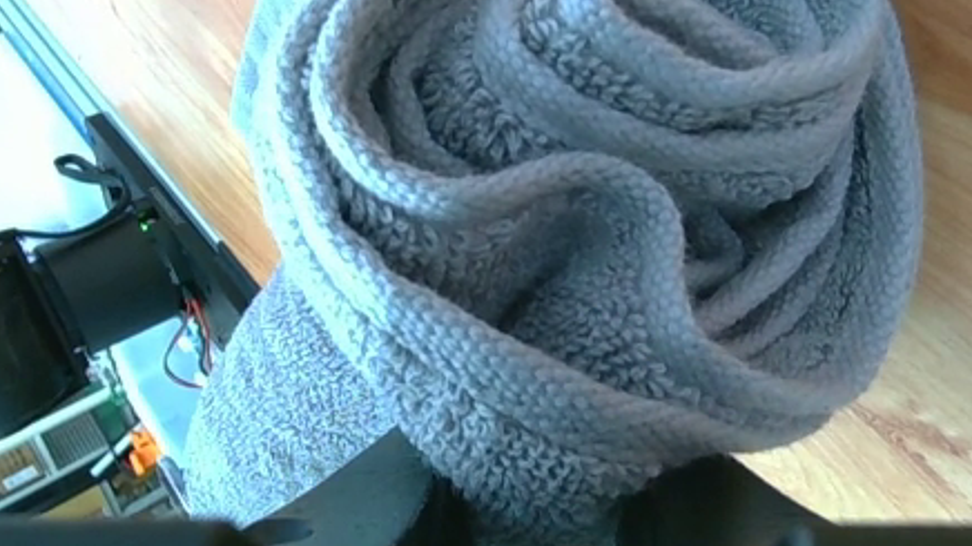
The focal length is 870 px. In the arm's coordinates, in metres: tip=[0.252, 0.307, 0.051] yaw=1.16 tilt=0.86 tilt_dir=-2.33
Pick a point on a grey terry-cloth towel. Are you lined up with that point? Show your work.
Grey terry-cloth towel: pixel (574, 99)
Where the gripper would land if lowered vertically: (696, 278)
Gap right in the image ~ 0.015 m, after correcting for the viewing angle (in raw pixels, the point is left of the landing spot)
Gap up in the image ~ 0.058 m
Image right, in the arm's axes = (cos(yaw), sin(yaw)) = (cos(1.16), sin(1.16)) = (0.399, 0.917)
Image up, in the arm's axes = (-sin(yaw), cos(yaw)) = (-0.917, 0.399)
Move = gap right * image right + gap up * image up = 0.015 * (0.399, 0.917) + 0.058 * (-0.917, 0.399) = (-0.047, 0.037) m
Target = tip + move = (0.252, 0.307) + (-0.047, 0.037) = (0.205, 0.344) m
Length of the move = sqrt((-0.047)**2 + 0.037**2) = 0.060 m
Lined up (within 0.02 m)? 0.060 >= 0.02, so no
